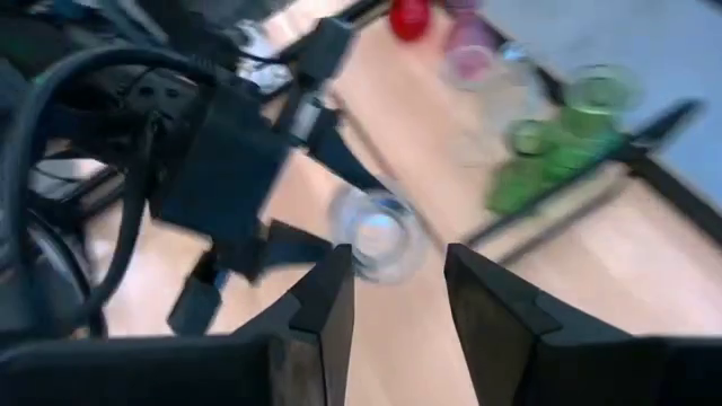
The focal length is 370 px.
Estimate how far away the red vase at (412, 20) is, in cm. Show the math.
Real size ~ 5.5 cm
Edge pixels: (390, 20), (429, 20)
Apparent size = 429 - 390 = 39 px
Distance = focal length * real size / apparent size = 370 * 5.5 / 39 = 52.2 cm
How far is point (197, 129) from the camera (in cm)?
13.2
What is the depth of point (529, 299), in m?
0.069
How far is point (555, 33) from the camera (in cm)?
52.2
